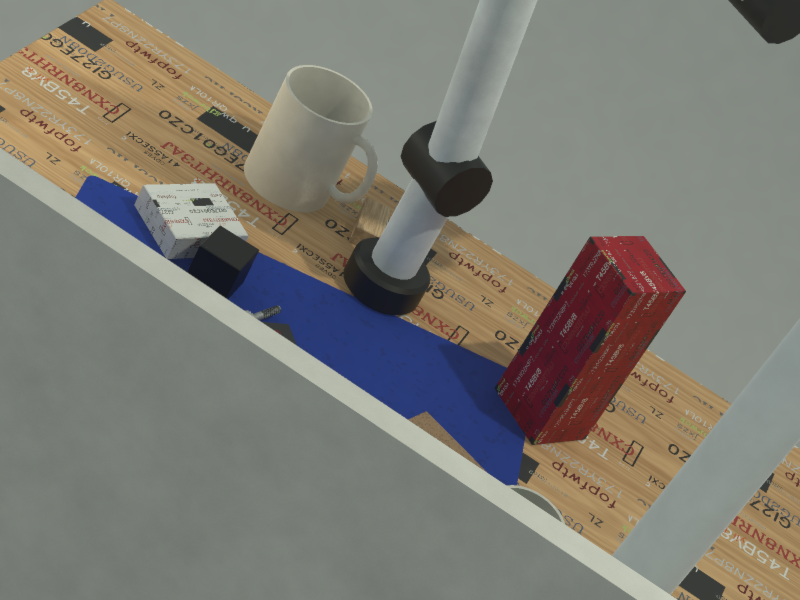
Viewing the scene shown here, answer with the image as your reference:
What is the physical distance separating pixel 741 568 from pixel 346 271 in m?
0.467

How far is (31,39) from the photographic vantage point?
342.7cm

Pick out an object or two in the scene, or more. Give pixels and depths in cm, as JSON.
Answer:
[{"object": "box", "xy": [185, 216], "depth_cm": 176.2}]

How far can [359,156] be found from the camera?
3.596 m

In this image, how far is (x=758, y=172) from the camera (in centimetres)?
423.3

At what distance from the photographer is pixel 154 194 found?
1.767 meters

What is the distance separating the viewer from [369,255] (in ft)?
5.987

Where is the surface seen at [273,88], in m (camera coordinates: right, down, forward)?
(-0.243, -0.406, 3.646)

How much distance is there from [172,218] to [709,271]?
2234 mm

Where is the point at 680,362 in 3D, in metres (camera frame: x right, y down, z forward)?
(0.522, 0.116, 3.535)

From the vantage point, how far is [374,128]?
3693 mm

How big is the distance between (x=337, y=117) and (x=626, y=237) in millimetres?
354

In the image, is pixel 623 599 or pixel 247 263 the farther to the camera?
pixel 247 263

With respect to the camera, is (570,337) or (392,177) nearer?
(570,337)

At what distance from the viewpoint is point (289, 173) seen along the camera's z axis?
1861 millimetres

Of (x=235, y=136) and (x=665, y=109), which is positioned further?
(x=665, y=109)

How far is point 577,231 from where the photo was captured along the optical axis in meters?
3.726

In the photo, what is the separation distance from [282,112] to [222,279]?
8.21 inches
